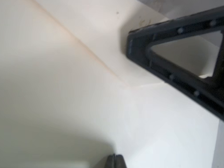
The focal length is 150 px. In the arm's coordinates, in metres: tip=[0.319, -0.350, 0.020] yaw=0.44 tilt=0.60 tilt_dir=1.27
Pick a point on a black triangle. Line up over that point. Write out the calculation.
Black triangle: pixel (130, 46)
Going straight down, the gripper lands at: (110, 143)
Offset right in the image: about 0.010 m
Offset up in the image: about 0.059 m
Image right, in the arm's axes = (cos(yaw), sin(yaw)) = (cos(0.44), sin(0.44)) = (0.905, 0.426)
Image up, in the arm's axes = (-sin(yaw), cos(yaw)) = (-0.426, 0.905)
Move = offset right * image right + offset up * image up = 0.010 * (0.905, 0.426) + 0.059 * (-0.426, 0.905) = (-0.016, 0.058) m
Target = tip + move = (0.319, -0.350) + (-0.016, 0.058) = (0.303, -0.292) m
Length of the move = sqrt((-0.016)^2 + 0.058^2) = 0.060 m
Lined up to begin with (within 0.02 m)? 0.060 >= 0.02, so no
